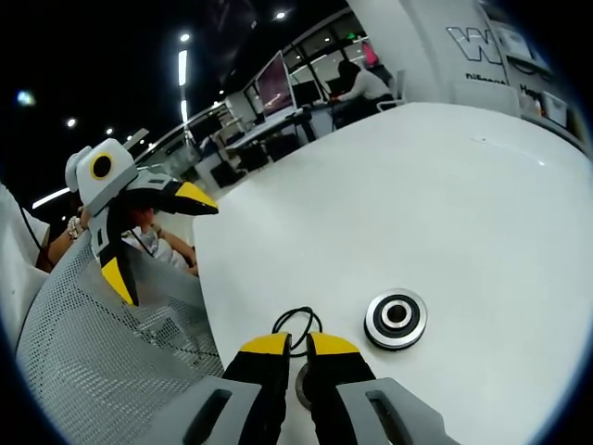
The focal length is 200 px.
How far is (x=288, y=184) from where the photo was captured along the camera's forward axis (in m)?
0.375

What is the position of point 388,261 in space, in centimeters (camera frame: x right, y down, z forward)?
(7.9, 2.3, 16.1)

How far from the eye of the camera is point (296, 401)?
0.099 meters

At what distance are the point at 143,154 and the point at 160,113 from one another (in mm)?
1354

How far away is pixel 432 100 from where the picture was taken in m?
1.274

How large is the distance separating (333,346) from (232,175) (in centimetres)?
381.3

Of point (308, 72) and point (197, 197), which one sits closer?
point (197, 197)

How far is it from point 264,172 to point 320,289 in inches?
16.64

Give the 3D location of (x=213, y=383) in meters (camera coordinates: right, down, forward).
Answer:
(-0.031, 0.054, 0.051)

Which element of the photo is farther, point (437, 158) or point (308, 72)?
point (308, 72)

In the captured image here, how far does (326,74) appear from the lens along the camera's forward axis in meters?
2.874

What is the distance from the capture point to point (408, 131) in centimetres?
39.6

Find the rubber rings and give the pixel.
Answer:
(296,320)

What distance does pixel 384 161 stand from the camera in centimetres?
30.4

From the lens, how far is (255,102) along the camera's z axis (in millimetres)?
4208

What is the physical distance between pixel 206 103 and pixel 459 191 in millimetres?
5585

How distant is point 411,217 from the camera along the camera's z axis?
18.8 cm

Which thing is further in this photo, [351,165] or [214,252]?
[351,165]
